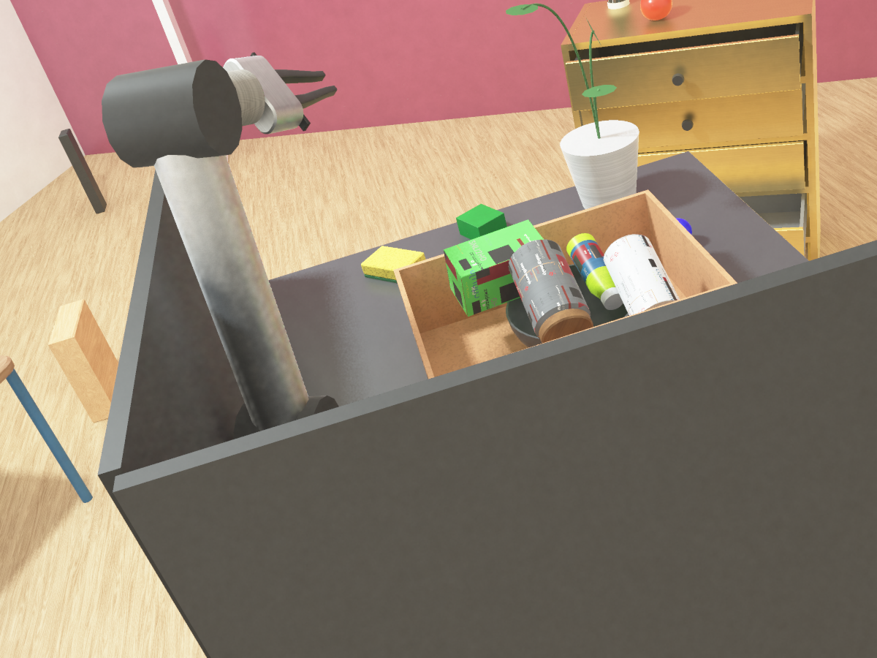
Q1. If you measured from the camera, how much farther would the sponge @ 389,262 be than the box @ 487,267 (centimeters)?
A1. Estimated 33 cm.

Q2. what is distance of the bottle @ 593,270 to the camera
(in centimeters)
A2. 132 cm or so.

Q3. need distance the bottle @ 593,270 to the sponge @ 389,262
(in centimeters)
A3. ~44 cm

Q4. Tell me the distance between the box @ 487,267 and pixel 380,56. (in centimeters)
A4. Looks like 290 cm.

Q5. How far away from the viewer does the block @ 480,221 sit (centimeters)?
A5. The block @ 480,221 sits about 166 cm away.

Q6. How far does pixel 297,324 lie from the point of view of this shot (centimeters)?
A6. Pixel 297,324 sits about 159 cm away.

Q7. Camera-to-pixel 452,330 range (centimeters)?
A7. Looks like 146 cm.

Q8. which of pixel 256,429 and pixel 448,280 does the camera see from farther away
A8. Pixel 448,280, I'd say.

